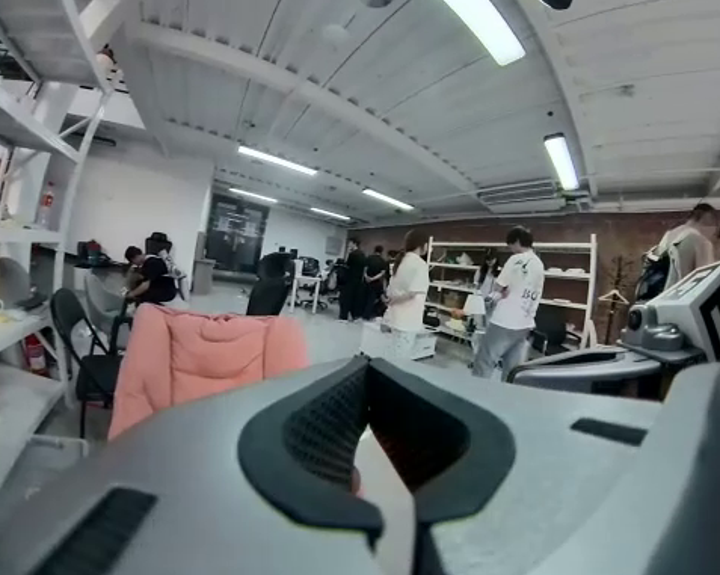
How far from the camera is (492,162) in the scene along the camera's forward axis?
2727 millimetres

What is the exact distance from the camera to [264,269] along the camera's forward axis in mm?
1148

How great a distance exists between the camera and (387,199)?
13.508 ft

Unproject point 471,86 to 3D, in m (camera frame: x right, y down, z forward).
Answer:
(1.036, -1.813, 1.469)

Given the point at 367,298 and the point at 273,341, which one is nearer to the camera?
the point at 273,341

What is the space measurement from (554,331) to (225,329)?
3542 millimetres

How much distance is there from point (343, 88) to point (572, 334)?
431.0 cm

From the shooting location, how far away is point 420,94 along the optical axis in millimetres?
1731

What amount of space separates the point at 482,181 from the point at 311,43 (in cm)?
342.5

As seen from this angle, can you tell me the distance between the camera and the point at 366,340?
292.1 cm

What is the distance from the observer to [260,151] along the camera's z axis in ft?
8.83

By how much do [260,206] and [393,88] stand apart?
4.24 metres

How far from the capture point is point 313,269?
479.7 cm

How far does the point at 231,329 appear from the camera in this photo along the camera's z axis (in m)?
0.83

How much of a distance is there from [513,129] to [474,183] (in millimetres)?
1694

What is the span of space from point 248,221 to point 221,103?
303.1 cm

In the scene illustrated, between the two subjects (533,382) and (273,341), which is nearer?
(533,382)

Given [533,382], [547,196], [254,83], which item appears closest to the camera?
[533,382]

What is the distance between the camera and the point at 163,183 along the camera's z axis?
333.1cm

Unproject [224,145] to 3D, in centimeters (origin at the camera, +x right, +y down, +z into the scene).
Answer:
(-239.4, -236.9, 314.4)

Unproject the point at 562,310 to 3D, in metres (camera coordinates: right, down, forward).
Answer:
(3.083, 0.458, 2.838)

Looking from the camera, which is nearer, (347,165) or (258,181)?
(347,165)

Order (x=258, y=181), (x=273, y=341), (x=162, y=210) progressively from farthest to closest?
1. (x=258, y=181)
2. (x=162, y=210)
3. (x=273, y=341)
